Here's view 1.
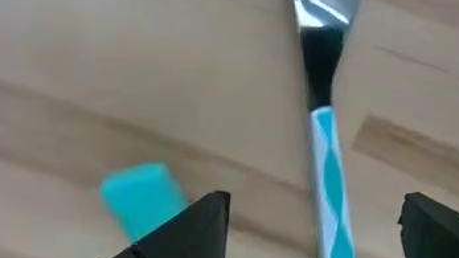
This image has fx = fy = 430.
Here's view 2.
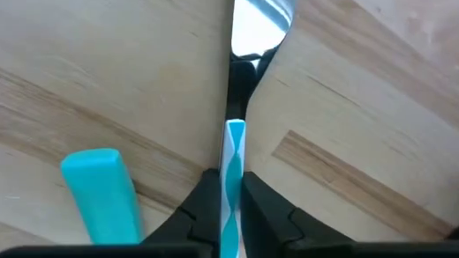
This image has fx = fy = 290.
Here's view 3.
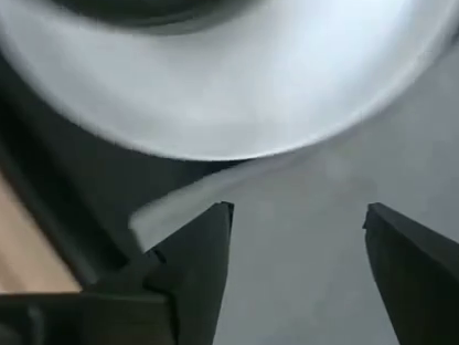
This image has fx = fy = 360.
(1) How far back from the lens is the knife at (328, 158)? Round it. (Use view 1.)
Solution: 12 cm.
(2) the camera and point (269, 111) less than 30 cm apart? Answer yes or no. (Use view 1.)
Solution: Yes.
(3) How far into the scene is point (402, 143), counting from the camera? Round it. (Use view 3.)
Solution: 19 cm.
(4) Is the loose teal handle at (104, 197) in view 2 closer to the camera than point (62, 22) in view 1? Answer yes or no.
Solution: Yes.
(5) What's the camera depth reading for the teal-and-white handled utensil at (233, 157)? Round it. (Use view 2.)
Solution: 10 cm.
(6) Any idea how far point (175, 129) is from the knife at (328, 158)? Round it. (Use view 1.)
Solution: 5 cm.
